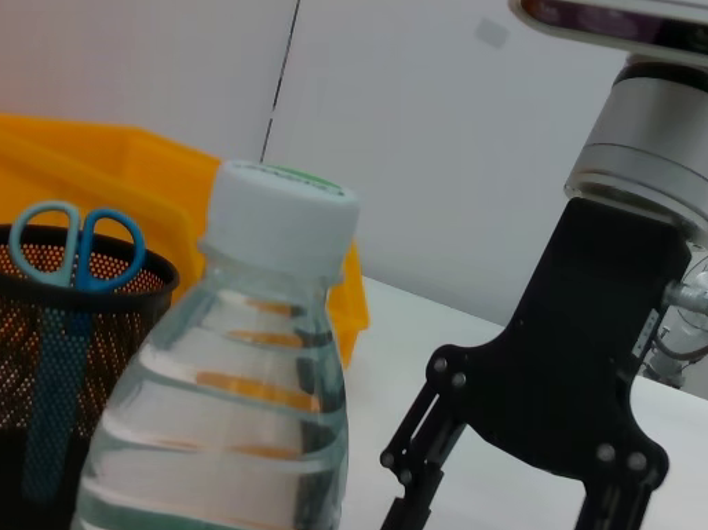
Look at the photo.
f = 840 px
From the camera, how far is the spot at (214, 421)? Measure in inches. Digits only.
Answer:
7
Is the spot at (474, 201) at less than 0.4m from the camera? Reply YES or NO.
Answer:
NO
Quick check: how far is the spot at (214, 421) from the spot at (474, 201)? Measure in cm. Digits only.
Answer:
69
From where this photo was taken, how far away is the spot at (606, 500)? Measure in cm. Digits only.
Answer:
25
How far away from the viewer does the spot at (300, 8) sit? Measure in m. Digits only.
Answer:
0.86
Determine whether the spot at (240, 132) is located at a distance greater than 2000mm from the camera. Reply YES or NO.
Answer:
NO
